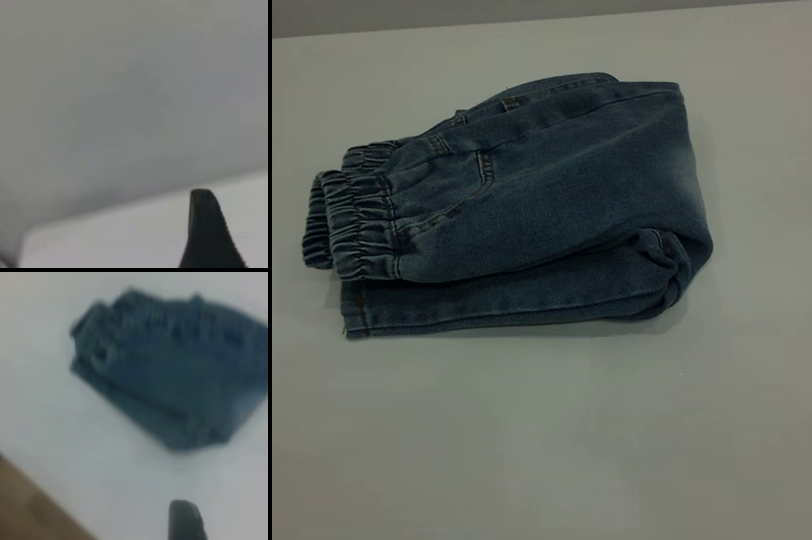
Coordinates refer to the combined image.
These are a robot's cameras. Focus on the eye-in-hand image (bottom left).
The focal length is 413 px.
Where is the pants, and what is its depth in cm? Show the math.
Pixel: (182, 372)
Edge pixels: (112, 302), (251, 413)
Size in the image = sqrt((251 - 112)^2 + (413 - 302)^2) = 178 px
Physical size: about 26.4 cm
Distance from the camera = focal length * physical size / size in the image = 413 * 26.4 / 178 = 61.3 cm
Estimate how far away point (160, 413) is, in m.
0.57
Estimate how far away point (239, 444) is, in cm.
55.0
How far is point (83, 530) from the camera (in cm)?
51.3
